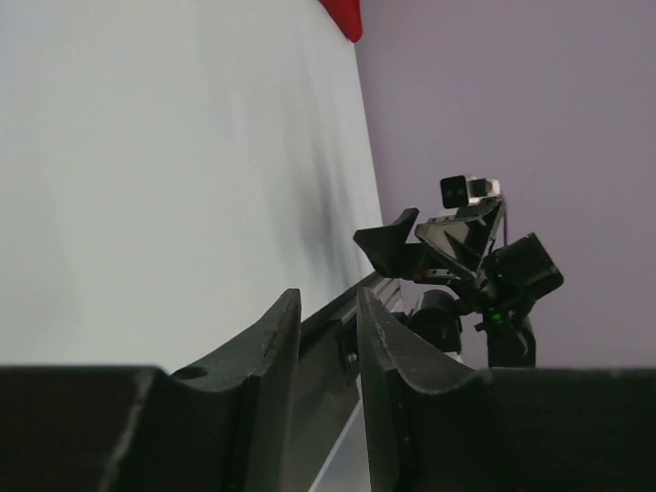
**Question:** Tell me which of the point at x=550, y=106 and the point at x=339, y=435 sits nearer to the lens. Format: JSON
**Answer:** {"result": "point at x=339, y=435"}

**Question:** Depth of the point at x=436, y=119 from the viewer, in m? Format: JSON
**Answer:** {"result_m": 0.819}

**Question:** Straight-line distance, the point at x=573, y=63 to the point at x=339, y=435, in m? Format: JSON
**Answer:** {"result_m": 0.743}

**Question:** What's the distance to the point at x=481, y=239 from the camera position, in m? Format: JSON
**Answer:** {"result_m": 0.435}

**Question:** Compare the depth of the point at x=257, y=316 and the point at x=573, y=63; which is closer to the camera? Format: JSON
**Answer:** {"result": "point at x=257, y=316"}

